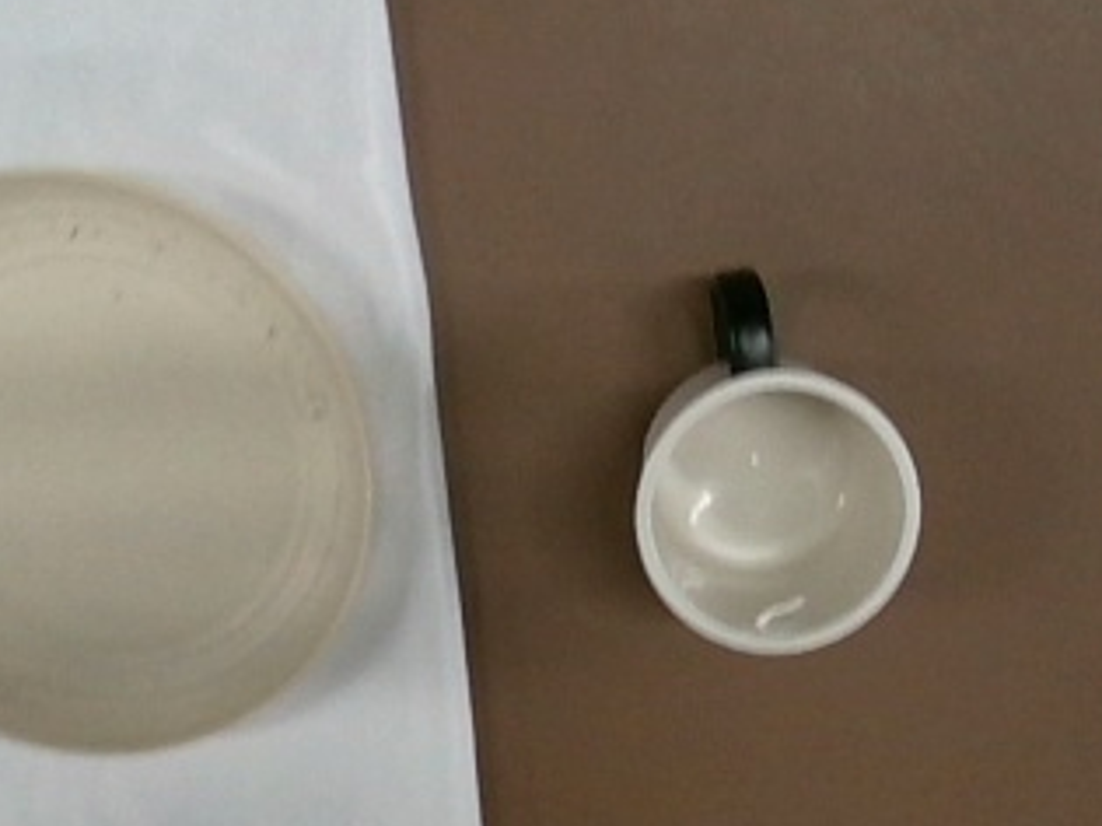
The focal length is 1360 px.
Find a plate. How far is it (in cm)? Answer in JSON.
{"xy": [78, 442], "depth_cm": 53.8}
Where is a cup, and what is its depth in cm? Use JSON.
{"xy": [778, 502], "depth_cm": 54.5}
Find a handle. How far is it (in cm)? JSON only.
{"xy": [739, 295], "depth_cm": 48.1}
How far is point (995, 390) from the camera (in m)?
0.532
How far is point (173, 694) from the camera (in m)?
0.559
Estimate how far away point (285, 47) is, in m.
0.498
